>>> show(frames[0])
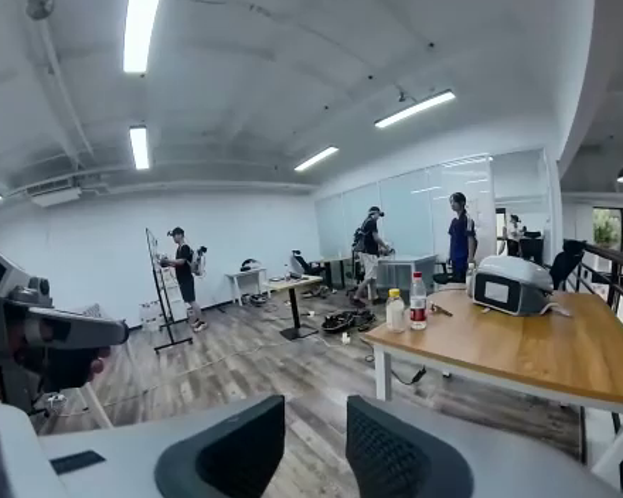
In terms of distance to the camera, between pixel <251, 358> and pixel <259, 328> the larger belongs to pixel <259, 328>.
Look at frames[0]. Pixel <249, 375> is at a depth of 1.81 m.
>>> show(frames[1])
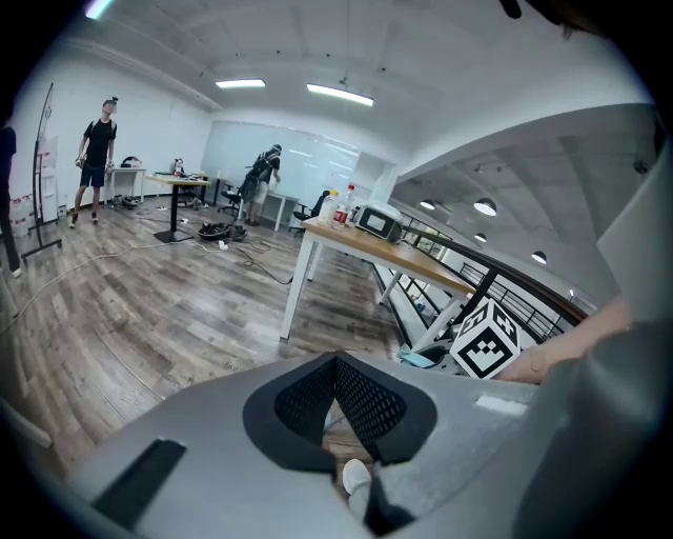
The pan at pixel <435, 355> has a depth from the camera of 0.24 m.
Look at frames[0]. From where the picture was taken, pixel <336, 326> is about 2.58 m away.
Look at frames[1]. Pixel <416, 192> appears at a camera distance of 5.42 m.
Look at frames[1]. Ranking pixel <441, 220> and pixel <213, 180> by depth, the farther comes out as pixel <441, 220>.
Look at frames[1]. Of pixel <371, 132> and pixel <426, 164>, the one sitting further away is pixel <371, 132>.
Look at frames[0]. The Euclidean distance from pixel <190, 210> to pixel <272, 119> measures 2.62 m.
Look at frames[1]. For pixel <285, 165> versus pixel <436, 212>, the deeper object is pixel <436, 212>.
